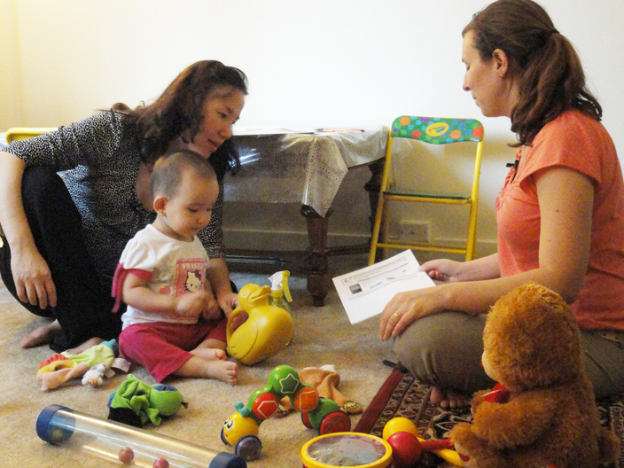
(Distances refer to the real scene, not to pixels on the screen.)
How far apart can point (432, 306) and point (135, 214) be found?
90 cm

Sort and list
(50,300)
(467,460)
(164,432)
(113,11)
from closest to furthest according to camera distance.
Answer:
(467,460) < (164,432) < (50,300) < (113,11)

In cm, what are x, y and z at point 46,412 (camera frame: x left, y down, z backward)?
(45, 30, -99)

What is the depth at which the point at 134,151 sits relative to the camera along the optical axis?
1567 mm

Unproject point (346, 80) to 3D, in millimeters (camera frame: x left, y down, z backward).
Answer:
(-147, -666, -2591)

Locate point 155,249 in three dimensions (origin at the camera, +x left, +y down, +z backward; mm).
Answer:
(368, 37, -1391)

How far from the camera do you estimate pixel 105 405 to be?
1.16 metres

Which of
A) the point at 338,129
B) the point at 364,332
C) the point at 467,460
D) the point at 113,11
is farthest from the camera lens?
the point at 113,11

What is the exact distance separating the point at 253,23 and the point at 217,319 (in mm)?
1634

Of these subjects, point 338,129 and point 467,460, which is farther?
point 338,129

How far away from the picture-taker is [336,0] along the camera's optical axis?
2.55 metres

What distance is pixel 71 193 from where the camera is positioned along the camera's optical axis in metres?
1.62

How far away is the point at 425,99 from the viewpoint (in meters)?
2.50

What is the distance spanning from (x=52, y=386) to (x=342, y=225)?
64.6 inches

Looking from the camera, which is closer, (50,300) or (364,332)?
(50,300)

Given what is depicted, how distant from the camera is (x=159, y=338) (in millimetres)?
1353

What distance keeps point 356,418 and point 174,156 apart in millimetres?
735

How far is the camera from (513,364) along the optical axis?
825mm

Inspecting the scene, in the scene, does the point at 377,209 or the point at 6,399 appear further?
the point at 377,209

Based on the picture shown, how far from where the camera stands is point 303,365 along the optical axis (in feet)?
4.58

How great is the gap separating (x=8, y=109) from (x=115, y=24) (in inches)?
29.2

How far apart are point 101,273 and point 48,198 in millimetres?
276

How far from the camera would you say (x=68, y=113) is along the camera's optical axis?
9.78 ft
